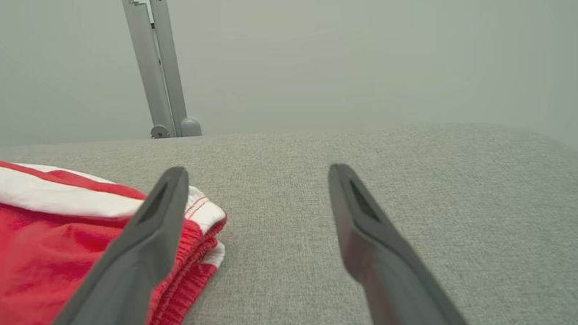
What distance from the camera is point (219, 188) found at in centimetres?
28.9

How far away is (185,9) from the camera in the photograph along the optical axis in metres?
0.589

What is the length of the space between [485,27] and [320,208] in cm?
56.1

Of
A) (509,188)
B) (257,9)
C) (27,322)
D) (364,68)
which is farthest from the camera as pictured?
(364,68)

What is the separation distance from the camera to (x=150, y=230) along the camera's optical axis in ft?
0.261

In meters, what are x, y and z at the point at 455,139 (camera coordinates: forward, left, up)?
(0.372, -0.163, 0.023)

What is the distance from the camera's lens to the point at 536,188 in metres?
0.302

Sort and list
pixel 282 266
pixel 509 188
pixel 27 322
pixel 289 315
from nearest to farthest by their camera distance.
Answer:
pixel 27 322, pixel 289 315, pixel 282 266, pixel 509 188

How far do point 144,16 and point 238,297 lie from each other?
0.550m

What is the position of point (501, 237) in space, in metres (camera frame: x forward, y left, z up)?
(0.250, -0.138, -0.048)

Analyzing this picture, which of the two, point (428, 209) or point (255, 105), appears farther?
point (255, 105)

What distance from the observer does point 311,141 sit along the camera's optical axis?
36.5 centimetres

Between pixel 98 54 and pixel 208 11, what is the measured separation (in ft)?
0.706

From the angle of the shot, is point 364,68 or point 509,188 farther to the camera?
point 364,68

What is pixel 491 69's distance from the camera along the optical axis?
687 mm

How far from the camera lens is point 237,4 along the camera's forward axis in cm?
59.2

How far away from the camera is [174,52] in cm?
62.6

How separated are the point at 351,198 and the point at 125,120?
0.676 m

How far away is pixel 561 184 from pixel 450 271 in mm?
157

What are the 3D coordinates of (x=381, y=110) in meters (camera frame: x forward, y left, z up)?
(0.716, -0.178, 0.101)

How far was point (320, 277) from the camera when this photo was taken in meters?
0.215

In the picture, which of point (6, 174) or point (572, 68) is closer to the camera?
point (6, 174)

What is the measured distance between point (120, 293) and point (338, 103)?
2.184 feet
